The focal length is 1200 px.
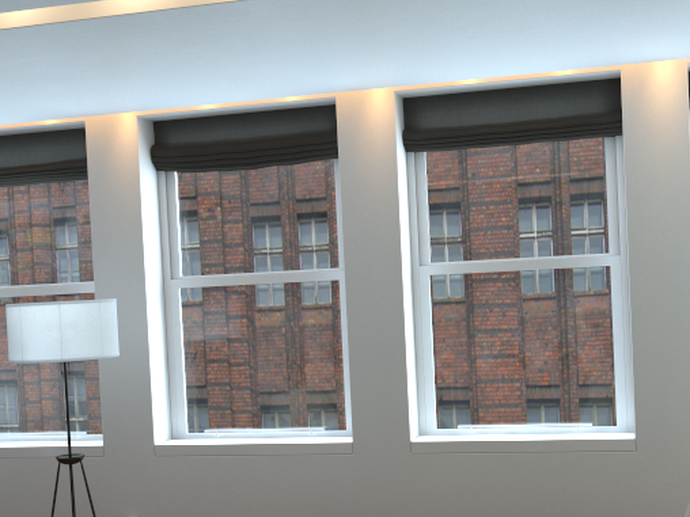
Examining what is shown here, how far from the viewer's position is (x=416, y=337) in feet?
27.3

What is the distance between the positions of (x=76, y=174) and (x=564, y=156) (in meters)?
3.50

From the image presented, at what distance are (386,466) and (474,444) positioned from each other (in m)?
0.61

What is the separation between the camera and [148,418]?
332 inches

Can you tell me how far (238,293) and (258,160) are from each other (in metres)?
0.96

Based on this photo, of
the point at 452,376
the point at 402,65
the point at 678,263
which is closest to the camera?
the point at 402,65

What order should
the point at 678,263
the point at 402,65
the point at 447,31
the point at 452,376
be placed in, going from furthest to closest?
the point at 452,376 → the point at 678,263 → the point at 402,65 → the point at 447,31

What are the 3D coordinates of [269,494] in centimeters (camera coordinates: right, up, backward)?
(-52, -163, -822)

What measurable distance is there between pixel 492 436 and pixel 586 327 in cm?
95

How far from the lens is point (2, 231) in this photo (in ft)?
30.0

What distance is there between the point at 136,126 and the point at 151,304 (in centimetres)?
126

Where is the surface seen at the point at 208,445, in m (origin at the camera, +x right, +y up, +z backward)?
(-0.95, -1.31, -8.33)

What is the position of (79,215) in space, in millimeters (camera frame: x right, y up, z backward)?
(-1991, 325, -8987)

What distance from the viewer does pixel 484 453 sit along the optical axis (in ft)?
25.8

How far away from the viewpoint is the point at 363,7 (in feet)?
18.3

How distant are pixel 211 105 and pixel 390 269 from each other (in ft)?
5.56

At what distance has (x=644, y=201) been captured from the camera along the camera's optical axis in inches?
302

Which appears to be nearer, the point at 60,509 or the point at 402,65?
the point at 402,65

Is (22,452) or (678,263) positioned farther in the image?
(22,452)

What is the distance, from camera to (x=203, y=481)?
27.3ft

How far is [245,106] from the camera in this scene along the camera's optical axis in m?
8.31

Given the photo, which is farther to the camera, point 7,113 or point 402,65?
point 7,113

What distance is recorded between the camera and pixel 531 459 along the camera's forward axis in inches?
307
